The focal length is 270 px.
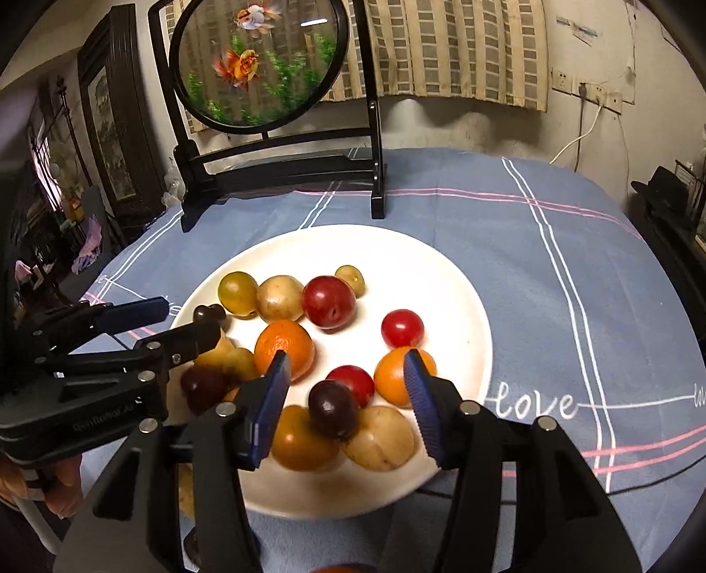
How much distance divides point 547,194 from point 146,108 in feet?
5.815

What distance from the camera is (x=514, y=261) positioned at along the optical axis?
0.244m

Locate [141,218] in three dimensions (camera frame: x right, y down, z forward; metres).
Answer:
(-1.251, -0.403, 1.232)

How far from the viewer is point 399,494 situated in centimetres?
10.5

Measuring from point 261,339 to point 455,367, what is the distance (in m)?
0.134

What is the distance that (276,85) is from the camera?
0.306 meters

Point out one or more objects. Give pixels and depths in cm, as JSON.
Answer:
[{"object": "dark plum", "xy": [332, 407], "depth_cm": 12.4}]

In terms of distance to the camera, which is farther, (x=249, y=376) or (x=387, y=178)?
(x=387, y=178)

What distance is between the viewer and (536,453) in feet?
0.177

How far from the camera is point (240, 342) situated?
0.724 ft

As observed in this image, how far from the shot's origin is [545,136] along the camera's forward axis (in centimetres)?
69.6

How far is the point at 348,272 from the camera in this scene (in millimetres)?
231

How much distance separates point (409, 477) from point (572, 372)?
0.148 metres

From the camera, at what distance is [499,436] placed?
0.062m

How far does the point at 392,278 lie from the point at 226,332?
0.522ft

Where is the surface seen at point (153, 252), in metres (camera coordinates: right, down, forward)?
(-0.336, -0.058, 0.371)

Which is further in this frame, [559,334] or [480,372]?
[559,334]

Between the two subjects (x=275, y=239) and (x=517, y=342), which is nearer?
(x=517, y=342)
